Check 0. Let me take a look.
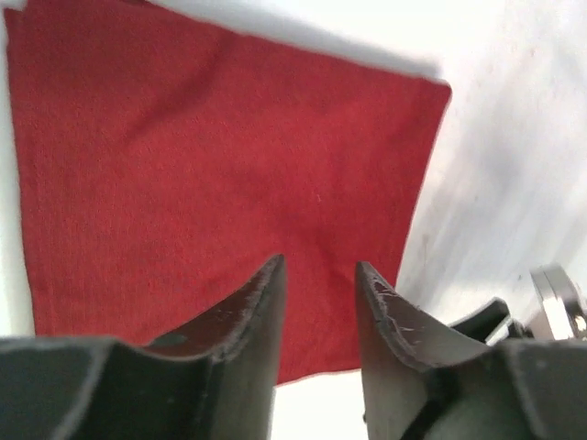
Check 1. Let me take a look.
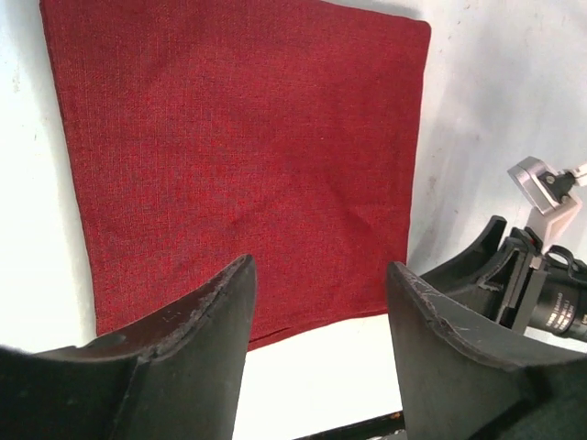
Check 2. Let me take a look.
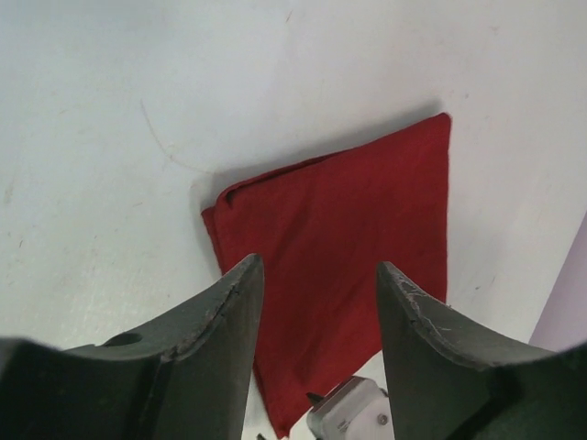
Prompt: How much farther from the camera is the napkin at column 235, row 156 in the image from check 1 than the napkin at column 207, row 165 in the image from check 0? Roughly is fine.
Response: 0.05 m

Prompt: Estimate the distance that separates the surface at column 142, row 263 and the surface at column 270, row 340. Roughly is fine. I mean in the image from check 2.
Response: 0.13 m

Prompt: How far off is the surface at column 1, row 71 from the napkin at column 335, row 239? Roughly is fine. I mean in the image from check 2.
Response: 0.23 m

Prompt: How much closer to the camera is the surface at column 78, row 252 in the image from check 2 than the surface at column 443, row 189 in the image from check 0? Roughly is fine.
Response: 0.11 m

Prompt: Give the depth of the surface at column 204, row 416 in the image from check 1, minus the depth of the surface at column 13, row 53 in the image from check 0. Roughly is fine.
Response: -0.07 m

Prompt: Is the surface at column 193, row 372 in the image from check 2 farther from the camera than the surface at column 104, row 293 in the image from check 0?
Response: Nope

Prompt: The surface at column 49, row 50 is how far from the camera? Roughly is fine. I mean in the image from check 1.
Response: 0.20 m

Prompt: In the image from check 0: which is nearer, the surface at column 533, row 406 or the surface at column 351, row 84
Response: The surface at column 533, row 406

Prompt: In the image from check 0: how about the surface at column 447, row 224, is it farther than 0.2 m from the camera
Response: Yep

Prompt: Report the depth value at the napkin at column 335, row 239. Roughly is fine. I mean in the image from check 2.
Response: 0.33 m

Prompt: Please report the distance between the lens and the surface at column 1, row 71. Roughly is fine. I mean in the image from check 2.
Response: 0.18 m

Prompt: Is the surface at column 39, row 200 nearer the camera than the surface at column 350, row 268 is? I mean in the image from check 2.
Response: Yep

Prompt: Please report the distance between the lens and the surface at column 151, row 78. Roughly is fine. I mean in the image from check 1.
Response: 0.22 m

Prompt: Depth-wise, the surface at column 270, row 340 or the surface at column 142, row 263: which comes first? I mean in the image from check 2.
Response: The surface at column 142, row 263

